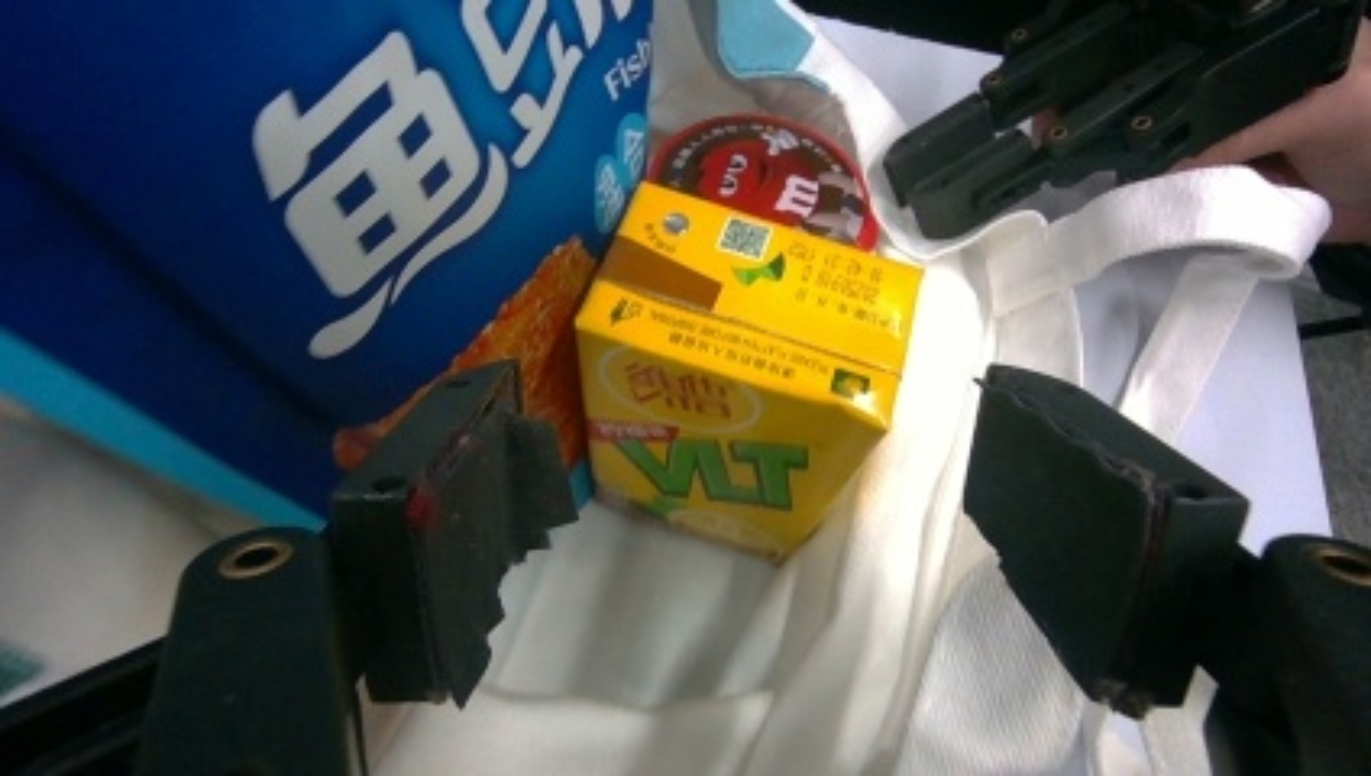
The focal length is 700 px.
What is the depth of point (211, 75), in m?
0.07
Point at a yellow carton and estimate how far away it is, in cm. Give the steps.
Position in the image: (745, 321)
Edges: (577, 327), (888, 428)
Size in the image = sqrt((888 - 577)**2 + (428 - 327)**2) = 327 px
Real size ~ 6.2 cm
Depth = focal length * real size / size in the image = 700 * 6.2 / 327 = 13.3 cm
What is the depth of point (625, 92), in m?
0.16
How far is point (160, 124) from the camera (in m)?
0.07
